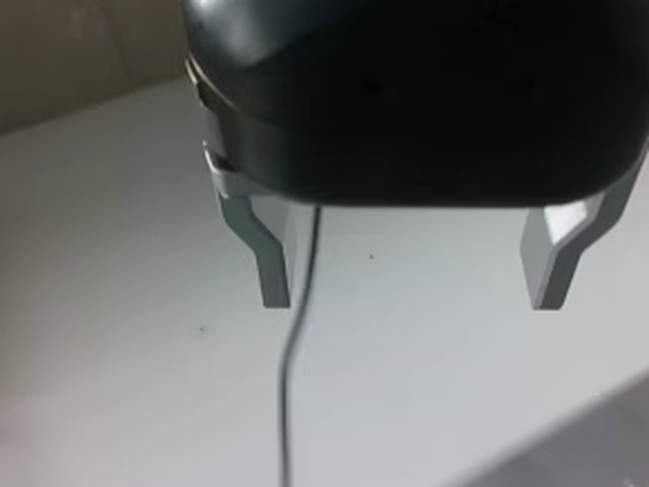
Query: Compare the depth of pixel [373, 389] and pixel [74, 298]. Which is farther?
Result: pixel [74, 298]
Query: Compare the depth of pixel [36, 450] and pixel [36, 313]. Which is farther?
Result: pixel [36, 313]
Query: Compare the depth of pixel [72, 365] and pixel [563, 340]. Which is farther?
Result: pixel [72, 365]
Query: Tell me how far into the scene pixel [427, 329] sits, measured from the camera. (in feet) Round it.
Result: 4 feet
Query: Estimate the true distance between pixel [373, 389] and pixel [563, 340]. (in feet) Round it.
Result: 1 foot
